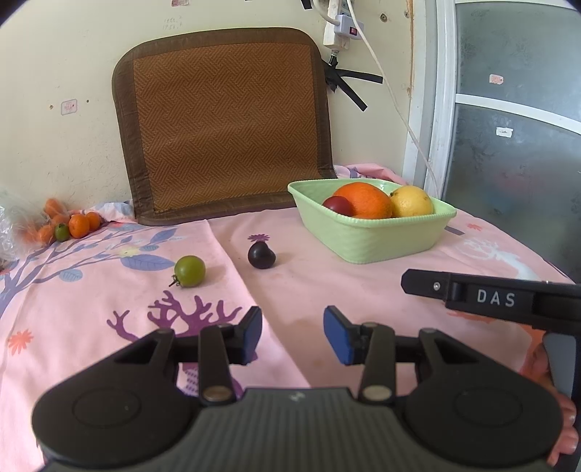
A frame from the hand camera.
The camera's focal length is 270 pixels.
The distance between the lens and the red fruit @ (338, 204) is 26.9 cm.
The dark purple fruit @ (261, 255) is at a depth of 25.0 cm.
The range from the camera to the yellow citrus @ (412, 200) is 30.0 cm.
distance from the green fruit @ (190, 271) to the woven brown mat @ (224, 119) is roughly 31.6 cm
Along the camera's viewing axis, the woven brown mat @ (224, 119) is 41.7 cm out.
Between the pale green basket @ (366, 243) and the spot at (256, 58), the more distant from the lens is the spot at (256, 58).
